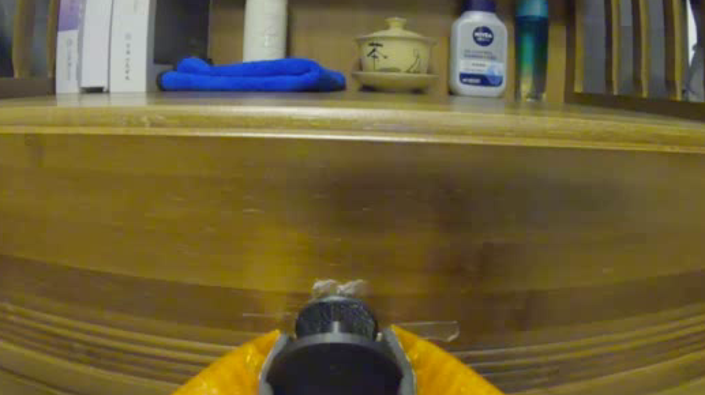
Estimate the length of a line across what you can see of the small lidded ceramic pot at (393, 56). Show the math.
Actual size ≈ 7.0 cm
Edge pixels: (359, 53), (431, 57)
Apparent size = sqrt((431 - 359)^2 + (57 - 53)^2) = 72 px
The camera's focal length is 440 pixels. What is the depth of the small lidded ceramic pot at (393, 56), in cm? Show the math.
Depth = focal length * actual size / apparent size = 440 * 7.0 / 72 = 42.8 cm
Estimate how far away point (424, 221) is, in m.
0.139
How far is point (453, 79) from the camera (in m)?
0.456
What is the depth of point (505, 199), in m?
0.138
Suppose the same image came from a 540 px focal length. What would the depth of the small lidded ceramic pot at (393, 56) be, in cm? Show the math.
Depth = focal length * actual size / apparent size = 540 * 7.0 / 72 = 52.5 cm
